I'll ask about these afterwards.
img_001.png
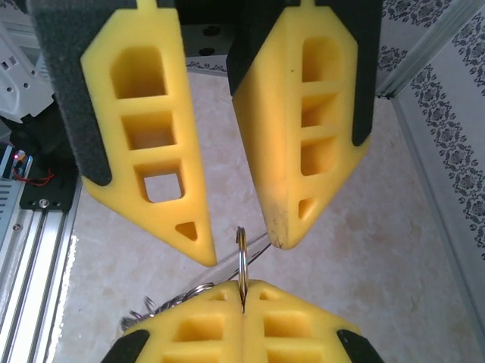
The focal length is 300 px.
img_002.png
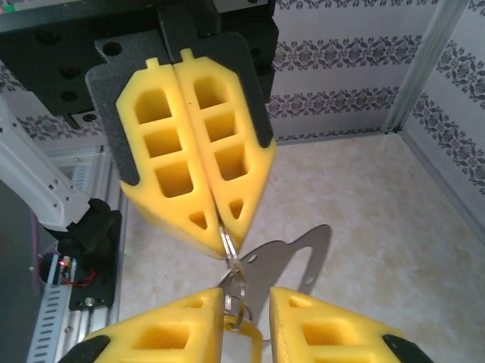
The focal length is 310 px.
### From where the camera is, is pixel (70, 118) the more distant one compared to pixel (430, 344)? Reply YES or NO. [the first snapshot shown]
NO.

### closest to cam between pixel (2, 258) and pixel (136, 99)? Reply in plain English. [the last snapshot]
Pixel (2, 258) and pixel (136, 99) differ in depth, and the closer of them is pixel (136, 99).

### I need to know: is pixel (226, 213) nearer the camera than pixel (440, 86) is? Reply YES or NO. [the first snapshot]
YES.

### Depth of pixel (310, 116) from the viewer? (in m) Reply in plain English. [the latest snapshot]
The depth of pixel (310, 116) is 0.832 m.

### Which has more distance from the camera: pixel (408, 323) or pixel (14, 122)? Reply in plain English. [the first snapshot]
Seen from the camera, of pixel (14, 122) and pixel (408, 323) the further one is pixel (408, 323).

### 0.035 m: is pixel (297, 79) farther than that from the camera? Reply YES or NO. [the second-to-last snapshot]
YES.

